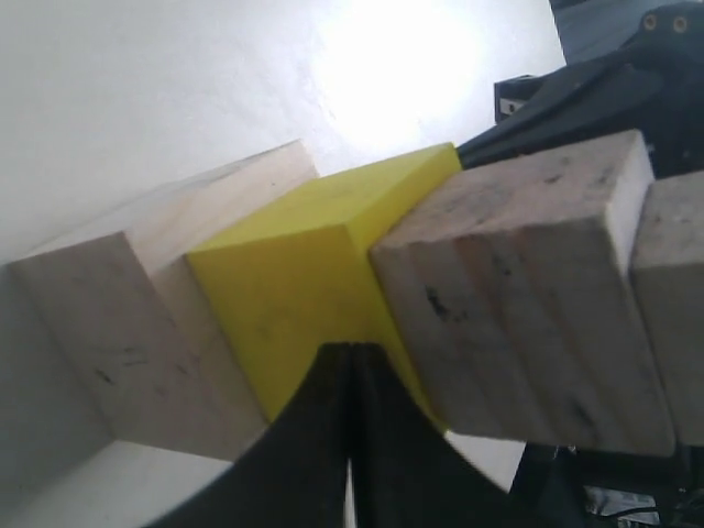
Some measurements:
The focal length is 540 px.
[request] Can you tell how far the surface at (402, 352) is from the camera?
(A) 246mm (B) 65mm (C) 126mm
[reply] (C)
[request] Which has the larger depth value, the surface at (248, 123) or the surface at (514, 427)?
(A) the surface at (248, 123) (B) the surface at (514, 427)
[reply] (A)
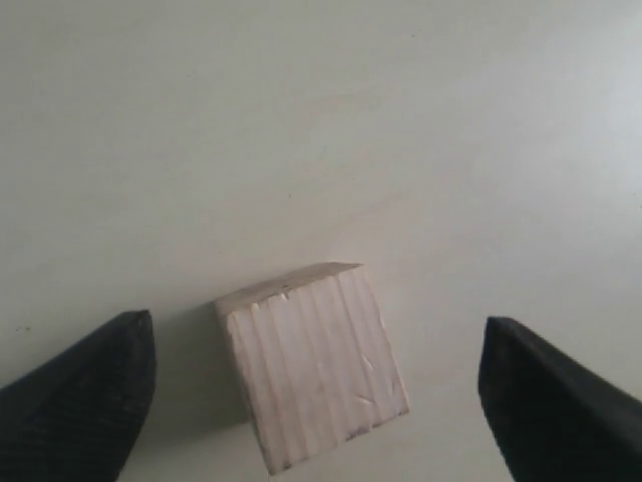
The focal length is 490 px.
[request] Can you tell how far the surface at (589, 220) is from the camera?
(A) 494mm (B) 239mm
[reply] (B)
[request] Which has the larger depth value, the surface at (71, 463) or the surface at (230, 252)?
(A) the surface at (230, 252) (B) the surface at (71, 463)
[reply] (A)
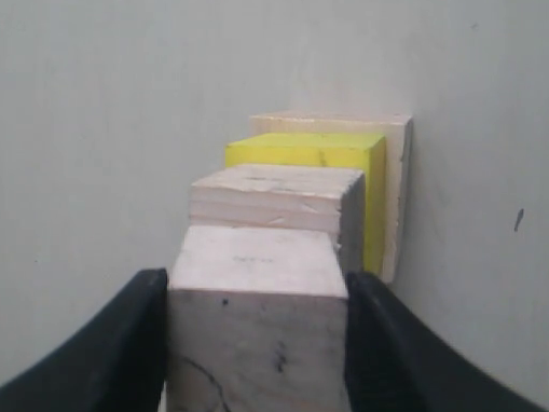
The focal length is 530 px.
[request] Can you tell how far the surface at (366, 162) is from the camera?
(A) 513mm (B) 822mm (C) 321mm (D) 200mm
[reply] (D)
[request] Which has the larger depth value, the surface at (351, 338) or the surface at (101, 169)?
(A) the surface at (101, 169) (B) the surface at (351, 338)
[reply] (A)
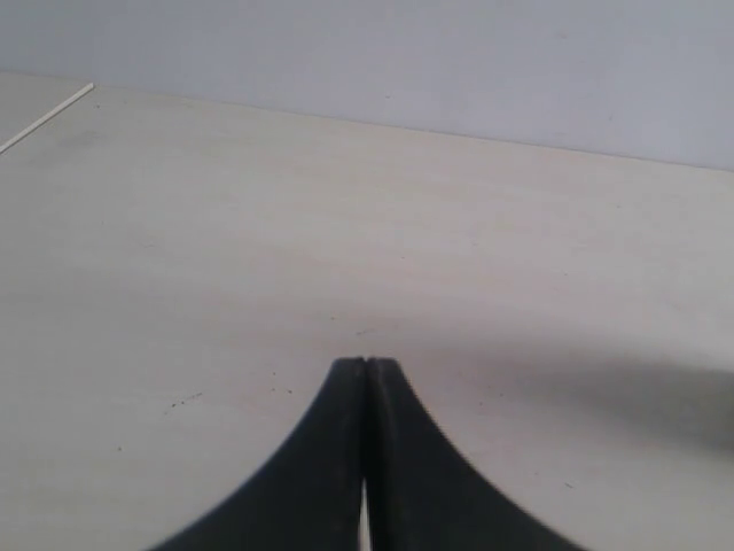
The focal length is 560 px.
[request] Can you tell how far the surface at (687, 18) is from the camera?
(A) 569mm (B) 906mm
[reply] (A)
[request] Which has the larger depth value, the surface at (544, 165) or the surface at (590, 520)?
(A) the surface at (544, 165) (B) the surface at (590, 520)
[reply] (A)
